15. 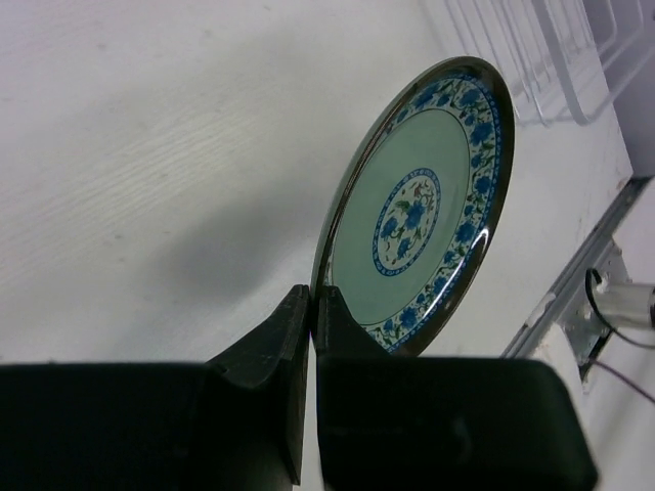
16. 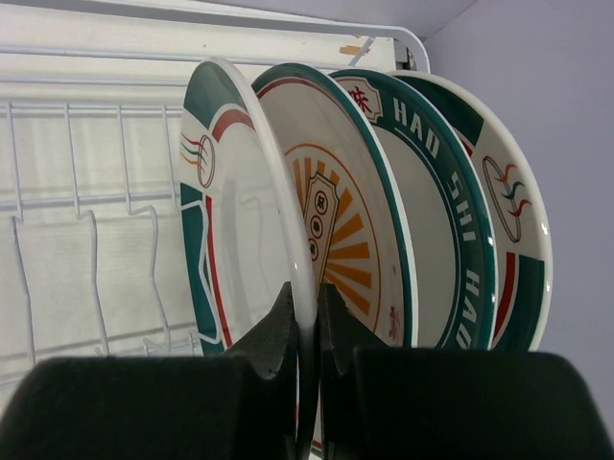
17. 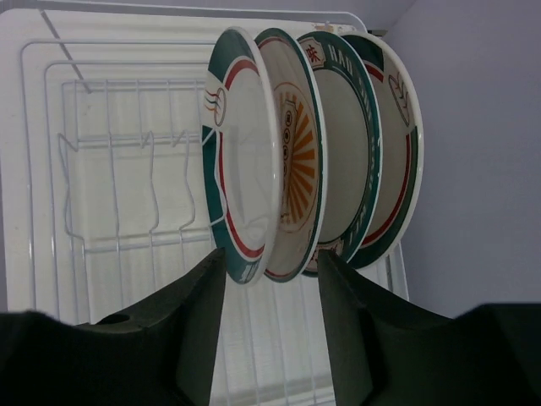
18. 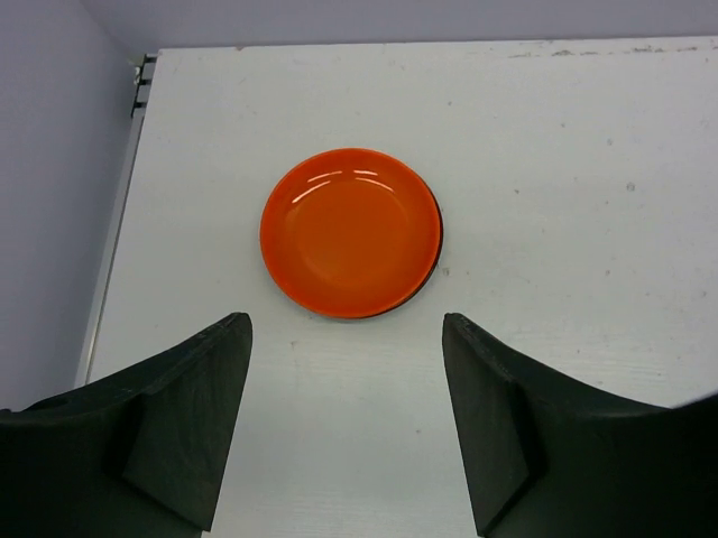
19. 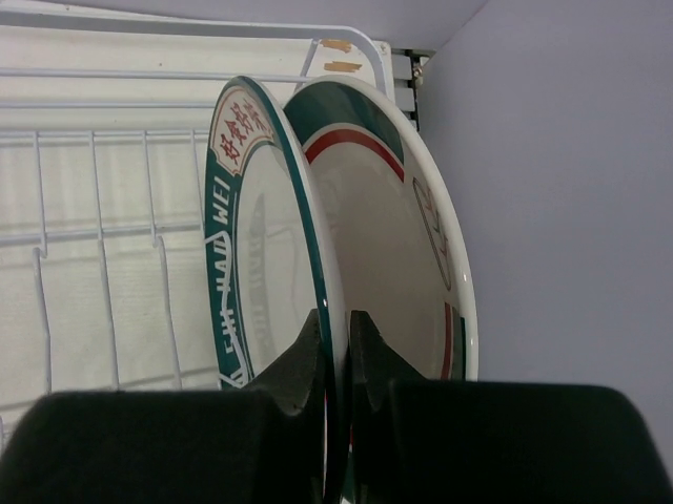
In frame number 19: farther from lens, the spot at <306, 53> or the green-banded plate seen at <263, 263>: The spot at <306, 53>
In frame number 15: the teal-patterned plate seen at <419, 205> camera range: 8.0 in
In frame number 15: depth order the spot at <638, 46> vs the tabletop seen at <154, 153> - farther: The spot at <638, 46>
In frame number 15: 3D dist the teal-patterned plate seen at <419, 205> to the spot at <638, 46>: 25.6 in
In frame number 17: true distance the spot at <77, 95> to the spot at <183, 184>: 5.7 in
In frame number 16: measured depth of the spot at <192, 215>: 10.1 in
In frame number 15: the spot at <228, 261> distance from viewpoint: 11.9 in
